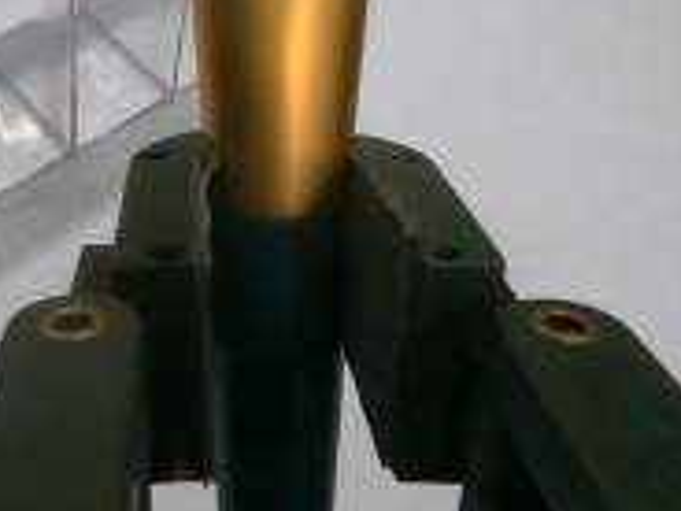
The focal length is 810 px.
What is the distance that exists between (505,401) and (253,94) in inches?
1.83

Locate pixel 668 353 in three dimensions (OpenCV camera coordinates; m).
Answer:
(0.103, 0.032, 0.271)

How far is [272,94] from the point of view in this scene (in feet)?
0.320

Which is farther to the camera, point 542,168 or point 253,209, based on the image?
point 542,168

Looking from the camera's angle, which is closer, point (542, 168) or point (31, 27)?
point (31, 27)

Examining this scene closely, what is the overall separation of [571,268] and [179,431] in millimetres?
217

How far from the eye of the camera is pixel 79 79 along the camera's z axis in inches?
8.83

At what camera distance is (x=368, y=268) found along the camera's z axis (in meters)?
0.100

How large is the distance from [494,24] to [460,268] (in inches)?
10.84

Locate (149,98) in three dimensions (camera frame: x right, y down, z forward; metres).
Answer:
(-0.063, -0.052, 0.260)

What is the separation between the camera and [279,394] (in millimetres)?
106

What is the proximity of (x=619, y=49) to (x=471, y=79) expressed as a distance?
74 mm

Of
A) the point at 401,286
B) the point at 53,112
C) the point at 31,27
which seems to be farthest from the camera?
the point at 53,112

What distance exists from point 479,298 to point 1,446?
50mm

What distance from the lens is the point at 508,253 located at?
0.276 meters

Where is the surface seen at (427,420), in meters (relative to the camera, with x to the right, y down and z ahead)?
(0.009, 0.019, 0.092)

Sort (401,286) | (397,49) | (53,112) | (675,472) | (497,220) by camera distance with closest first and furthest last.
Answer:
(675,472)
(401,286)
(53,112)
(497,220)
(397,49)

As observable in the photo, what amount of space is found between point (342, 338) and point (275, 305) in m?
0.012

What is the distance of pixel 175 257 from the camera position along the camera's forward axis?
8.4cm

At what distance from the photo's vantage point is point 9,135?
0.219 meters

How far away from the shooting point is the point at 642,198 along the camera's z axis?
12.06 inches

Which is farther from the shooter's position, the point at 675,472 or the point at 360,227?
the point at 360,227

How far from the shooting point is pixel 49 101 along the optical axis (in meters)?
0.222
